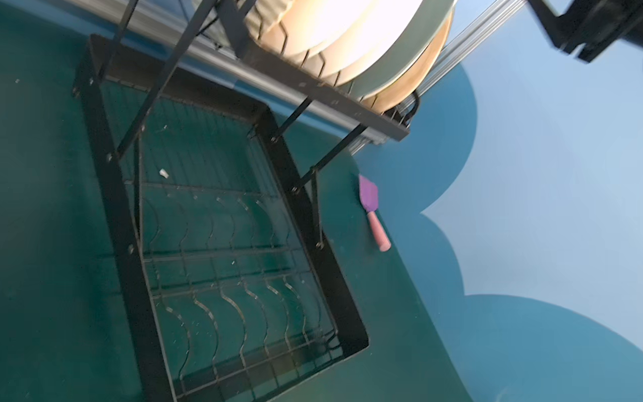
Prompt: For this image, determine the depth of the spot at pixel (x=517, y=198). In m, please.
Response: The spot at pixel (x=517, y=198) sits about 0.728 m away.

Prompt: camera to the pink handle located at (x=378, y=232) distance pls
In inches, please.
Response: Looks like 29.1 in.

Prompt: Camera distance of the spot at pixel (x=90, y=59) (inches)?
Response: 14.1 in or so.

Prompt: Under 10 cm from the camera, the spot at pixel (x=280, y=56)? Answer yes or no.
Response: no

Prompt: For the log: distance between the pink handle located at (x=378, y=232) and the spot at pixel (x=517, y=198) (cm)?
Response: Best guess: 29.3 cm.

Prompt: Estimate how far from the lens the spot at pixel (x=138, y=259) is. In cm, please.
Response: That's 27.8 cm.

